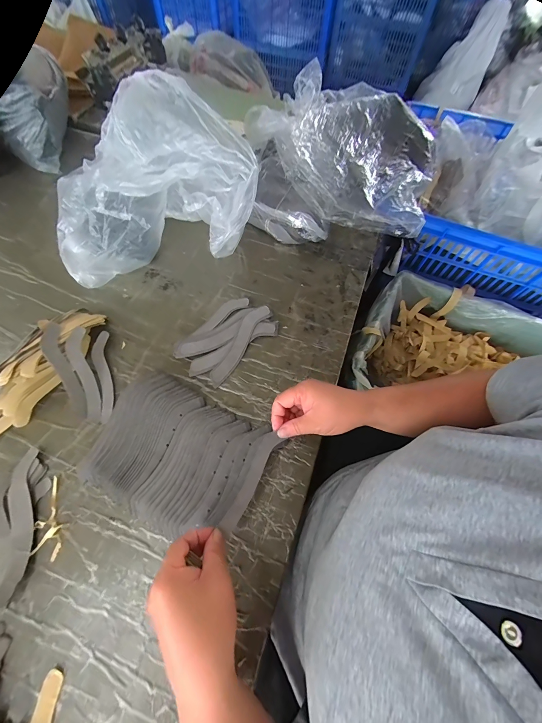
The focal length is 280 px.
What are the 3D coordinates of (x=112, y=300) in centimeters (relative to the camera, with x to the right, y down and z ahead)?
(-28.0, -10.7, 50.0)

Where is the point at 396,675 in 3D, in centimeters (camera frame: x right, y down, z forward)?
(7.8, 19.4, 17.5)

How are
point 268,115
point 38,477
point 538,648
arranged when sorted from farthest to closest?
point 268,115, point 38,477, point 538,648

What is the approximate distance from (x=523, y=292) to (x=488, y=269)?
0.098 m

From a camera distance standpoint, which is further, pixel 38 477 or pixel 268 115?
pixel 268 115

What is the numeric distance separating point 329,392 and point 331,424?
38mm

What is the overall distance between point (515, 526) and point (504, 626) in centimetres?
5.4

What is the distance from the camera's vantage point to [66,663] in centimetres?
29.7

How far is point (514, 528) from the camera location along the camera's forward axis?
18.0 centimetres

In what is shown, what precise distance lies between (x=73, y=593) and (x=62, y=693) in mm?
81

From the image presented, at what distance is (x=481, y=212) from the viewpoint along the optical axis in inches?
27.08

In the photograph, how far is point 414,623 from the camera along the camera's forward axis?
0.186 m

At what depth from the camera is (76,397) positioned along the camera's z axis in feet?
1.349

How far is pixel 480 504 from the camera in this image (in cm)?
19.8

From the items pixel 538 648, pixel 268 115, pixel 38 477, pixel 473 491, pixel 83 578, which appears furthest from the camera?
pixel 268 115

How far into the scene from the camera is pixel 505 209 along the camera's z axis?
0.632 meters

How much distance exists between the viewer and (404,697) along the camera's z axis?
0.547 feet

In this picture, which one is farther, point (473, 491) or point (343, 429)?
point (343, 429)

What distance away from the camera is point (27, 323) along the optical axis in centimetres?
47.9

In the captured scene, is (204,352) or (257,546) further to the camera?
(204,352)

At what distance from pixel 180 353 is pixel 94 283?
201 mm

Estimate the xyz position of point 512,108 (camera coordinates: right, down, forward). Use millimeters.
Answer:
(1132, -1181, 1322)

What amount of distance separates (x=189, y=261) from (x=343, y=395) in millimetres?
397
